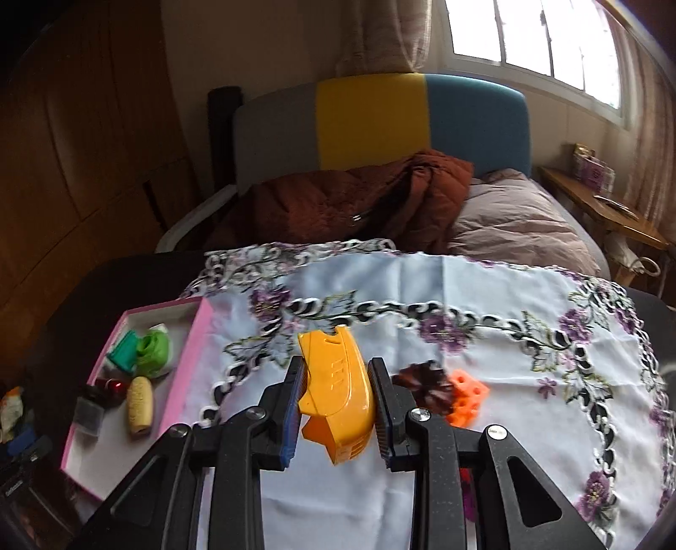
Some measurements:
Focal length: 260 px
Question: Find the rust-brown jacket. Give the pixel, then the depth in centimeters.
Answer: [347, 203], 62.7 centimeters

